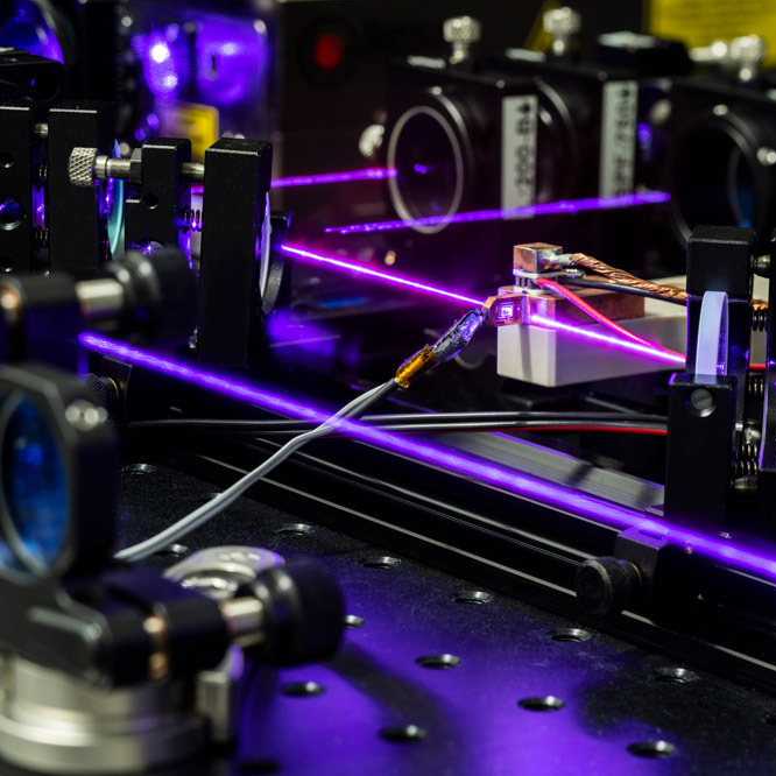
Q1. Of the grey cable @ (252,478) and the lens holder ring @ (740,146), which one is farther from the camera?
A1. The lens holder ring.

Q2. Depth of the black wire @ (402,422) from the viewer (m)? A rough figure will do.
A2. 0.42m.

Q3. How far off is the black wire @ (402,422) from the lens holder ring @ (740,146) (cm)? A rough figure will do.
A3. 16cm.

